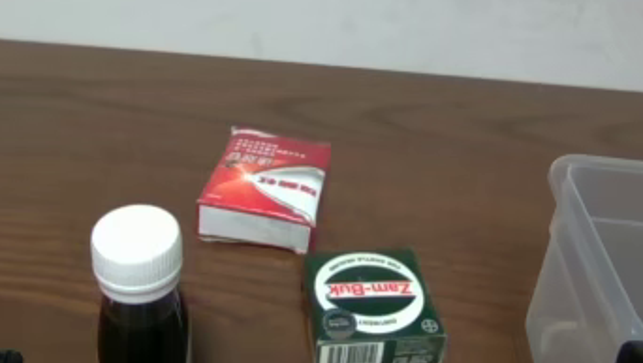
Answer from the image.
Let me know whether the spot at pixel (x=523, y=47) is farther from the camera than 10 in. True or false?
Answer: True
Let me know whether the spot at pixel (x=34, y=27) is farther from the camera than 38 in. True or false?
Answer: False
Let me know whether the spot at pixel (x=269, y=119) is farther from the camera than 10 in. True or false?
Answer: True
Let me know whether the spot at pixel (x=202, y=328) is farther from the camera than 9 in. True or false?
Answer: True
Let me know whether the spot at pixel (x=8, y=68) is farther from the camera than 10 in. True or false?
Answer: True
Let me know whether the spot at pixel (x=585, y=358) is farther from the camera than 20 in. True or false?
Answer: False
